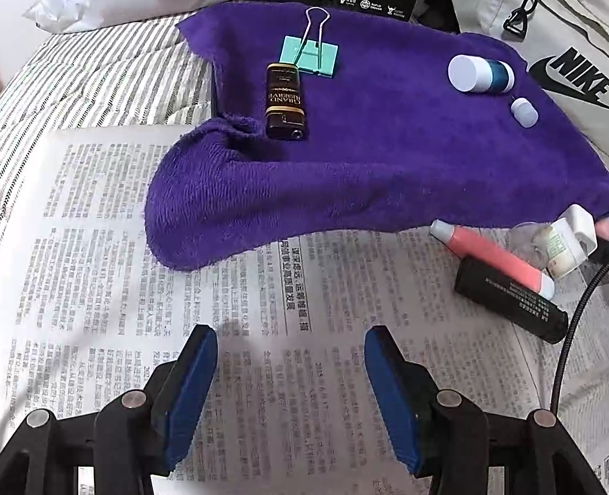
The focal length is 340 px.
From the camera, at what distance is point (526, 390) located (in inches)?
5.32

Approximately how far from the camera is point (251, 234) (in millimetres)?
147

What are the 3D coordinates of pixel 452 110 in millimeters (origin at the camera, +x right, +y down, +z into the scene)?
(123, -113, 249)

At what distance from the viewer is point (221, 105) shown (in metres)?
0.159

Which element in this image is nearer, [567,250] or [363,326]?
[363,326]

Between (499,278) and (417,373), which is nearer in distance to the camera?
(417,373)

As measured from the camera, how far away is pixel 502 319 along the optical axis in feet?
0.520

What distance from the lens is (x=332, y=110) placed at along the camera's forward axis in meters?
0.214

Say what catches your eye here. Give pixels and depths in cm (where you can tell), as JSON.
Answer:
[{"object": "white-and-blue bottle", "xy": [479, 74], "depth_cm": 25.0}, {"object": "white Nike bag", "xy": [568, 71]}, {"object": "white plug", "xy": [573, 238], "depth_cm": 16.7}, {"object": "black lighter", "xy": [284, 90], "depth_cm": 20.1}, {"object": "green binder clip", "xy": [309, 53], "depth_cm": 22.9}, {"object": "small white cap", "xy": [523, 111], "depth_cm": 26.0}]

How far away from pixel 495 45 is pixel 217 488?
453 millimetres

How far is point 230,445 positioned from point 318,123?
7.15 inches

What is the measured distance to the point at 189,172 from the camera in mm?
126

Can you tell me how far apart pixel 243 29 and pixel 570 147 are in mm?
320

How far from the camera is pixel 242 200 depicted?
0.132 meters

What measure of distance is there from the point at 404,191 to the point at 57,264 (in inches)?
6.58

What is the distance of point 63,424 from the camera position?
0.203 feet

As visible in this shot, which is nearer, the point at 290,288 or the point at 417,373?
the point at 417,373

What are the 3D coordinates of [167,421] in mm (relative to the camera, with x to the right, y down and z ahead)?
(-31, 41, 67)
